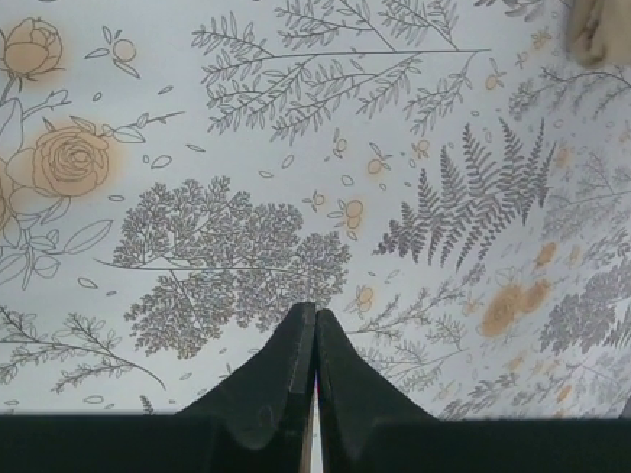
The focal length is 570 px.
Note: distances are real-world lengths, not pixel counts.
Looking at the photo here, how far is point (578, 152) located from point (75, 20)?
341mm

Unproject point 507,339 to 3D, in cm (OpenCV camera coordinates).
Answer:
(15.5, 8.3, 45.5)

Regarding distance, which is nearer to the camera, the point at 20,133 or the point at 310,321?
the point at 310,321

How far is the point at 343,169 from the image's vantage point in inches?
11.04

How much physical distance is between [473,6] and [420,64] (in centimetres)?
4.2

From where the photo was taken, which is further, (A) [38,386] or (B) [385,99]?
(B) [385,99]

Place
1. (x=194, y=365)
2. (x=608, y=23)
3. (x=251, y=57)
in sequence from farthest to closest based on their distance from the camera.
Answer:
(x=608, y=23)
(x=194, y=365)
(x=251, y=57)

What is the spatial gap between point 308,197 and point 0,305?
139 millimetres

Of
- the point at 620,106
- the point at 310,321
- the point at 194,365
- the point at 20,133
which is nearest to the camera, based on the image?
the point at 310,321

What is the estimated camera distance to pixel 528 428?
33mm

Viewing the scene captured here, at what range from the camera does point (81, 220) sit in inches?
8.47

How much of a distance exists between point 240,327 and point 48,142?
129mm

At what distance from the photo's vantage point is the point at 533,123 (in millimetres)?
355

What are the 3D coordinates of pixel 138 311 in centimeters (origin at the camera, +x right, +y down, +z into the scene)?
(-7.7, 3.3, 24.5)

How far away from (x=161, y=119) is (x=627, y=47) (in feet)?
0.987

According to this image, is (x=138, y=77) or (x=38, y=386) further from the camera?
(x=38, y=386)

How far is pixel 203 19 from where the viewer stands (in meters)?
0.211

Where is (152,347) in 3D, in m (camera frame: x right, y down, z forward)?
(-0.074, 0.051, 0.258)

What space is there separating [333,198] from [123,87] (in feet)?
0.384

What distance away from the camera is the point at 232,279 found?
0.268m

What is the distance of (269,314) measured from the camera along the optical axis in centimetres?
29.1

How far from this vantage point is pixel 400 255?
0.332 meters

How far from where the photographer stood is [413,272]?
13.64 inches
